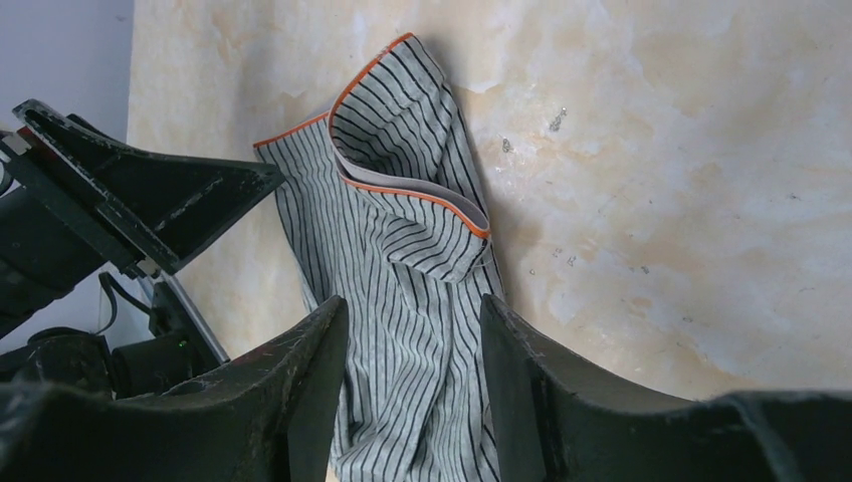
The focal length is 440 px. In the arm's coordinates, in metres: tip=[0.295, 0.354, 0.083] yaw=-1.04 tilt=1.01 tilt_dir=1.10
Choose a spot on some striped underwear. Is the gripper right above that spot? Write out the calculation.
Striped underwear: pixel (380, 191)
Spot straight below the gripper: (511, 281)
Offset right in the image ≈ -0.050 m
Offset up in the image ≈ 0.041 m
Image right, in the arm's axes = (cos(yaw), sin(yaw)) = (cos(-1.04), sin(-1.04)) = (0.506, -0.862)
Image up, in the arm's axes = (-sin(yaw), cos(yaw)) = (0.862, 0.506)
Move = offset right · image right + offset up · image up = -0.050 · (0.506, -0.862) + 0.041 · (0.862, 0.506) = (0.010, 0.064) m
Target = tip + move = (0.295, 0.354) + (0.010, 0.064) = (0.305, 0.418) m
Length of the move = √(0.010² + 0.064²) = 0.065 m
Lined up (within 0.02 m)? 0.065 ≥ 0.02, so no
